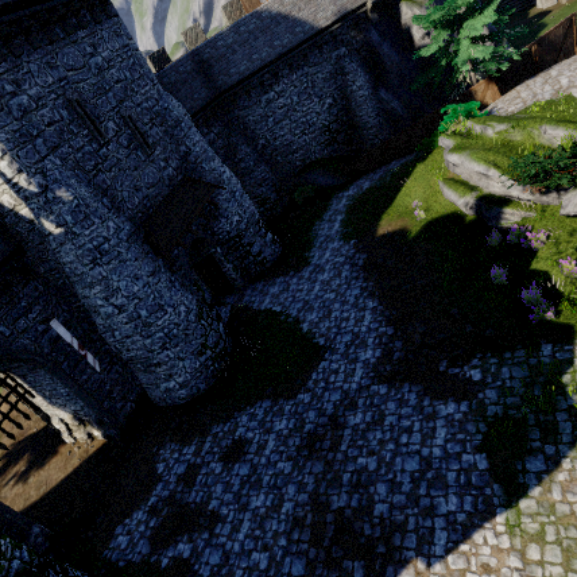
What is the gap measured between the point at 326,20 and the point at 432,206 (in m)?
13.7

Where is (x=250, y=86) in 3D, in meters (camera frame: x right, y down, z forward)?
(-2.48, -12.16, 27.59)

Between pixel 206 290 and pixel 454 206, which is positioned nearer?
pixel 454 206

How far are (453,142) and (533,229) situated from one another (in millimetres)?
6160

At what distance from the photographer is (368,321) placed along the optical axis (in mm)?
16830

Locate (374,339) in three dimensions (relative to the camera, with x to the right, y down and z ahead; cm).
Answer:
(308, 193, 1592)

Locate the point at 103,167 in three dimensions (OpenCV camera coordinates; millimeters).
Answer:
(-7197, -4566, 16719)

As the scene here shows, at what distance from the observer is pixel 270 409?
15.5 m

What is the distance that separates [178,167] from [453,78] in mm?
16788

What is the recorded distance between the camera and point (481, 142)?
1861 cm

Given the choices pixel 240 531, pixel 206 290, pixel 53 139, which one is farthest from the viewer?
pixel 206 290

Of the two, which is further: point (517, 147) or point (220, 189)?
point (220, 189)

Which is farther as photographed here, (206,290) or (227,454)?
(206,290)

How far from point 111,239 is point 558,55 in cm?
2596

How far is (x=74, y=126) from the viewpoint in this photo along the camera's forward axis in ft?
52.4

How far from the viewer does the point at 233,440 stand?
15.0 m

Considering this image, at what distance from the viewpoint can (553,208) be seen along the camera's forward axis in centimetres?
1562

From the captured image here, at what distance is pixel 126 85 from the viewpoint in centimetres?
1893

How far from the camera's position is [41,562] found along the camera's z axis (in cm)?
1125

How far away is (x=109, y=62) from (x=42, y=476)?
60.9ft

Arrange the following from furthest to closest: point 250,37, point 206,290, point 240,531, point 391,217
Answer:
point 250,37 > point 206,290 > point 391,217 > point 240,531

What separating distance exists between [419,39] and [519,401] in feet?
79.5

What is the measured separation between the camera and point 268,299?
21.5m
